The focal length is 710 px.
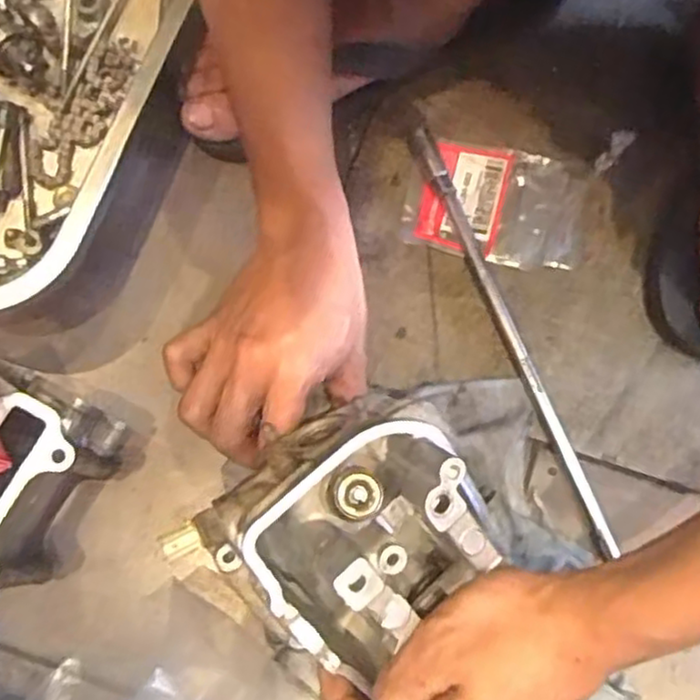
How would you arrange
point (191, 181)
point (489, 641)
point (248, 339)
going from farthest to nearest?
1. point (191, 181)
2. point (248, 339)
3. point (489, 641)

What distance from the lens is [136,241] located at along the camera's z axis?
451 mm

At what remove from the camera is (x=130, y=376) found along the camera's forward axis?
427 mm

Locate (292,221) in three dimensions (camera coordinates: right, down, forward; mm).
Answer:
(-31, -69, 380)

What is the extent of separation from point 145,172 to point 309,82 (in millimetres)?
141

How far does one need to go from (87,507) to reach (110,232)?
6.72 inches

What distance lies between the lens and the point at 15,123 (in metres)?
0.457

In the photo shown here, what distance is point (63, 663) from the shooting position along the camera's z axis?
38.3 centimetres

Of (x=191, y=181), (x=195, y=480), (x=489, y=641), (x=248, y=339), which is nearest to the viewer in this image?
(x=489, y=641)

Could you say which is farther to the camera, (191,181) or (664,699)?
(191,181)

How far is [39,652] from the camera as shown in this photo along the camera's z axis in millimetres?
391

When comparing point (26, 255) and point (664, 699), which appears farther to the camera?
point (26, 255)

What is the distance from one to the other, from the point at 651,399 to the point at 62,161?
1.312 ft

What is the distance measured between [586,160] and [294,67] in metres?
0.203

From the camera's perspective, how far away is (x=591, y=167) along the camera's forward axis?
451mm

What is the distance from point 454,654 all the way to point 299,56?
29.5 centimetres

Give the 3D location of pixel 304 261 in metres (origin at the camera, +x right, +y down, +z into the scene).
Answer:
(-0.024, -0.047, 0.376)

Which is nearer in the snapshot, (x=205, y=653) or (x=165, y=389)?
(x=205, y=653)

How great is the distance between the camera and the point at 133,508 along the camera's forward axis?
16.06 inches

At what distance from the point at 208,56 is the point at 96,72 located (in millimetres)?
88

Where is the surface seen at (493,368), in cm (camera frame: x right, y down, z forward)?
(8.8, 1.1, 43.3)

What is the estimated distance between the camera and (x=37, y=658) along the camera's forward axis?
39.0 centimetres

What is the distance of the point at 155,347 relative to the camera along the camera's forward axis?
17.05 inches
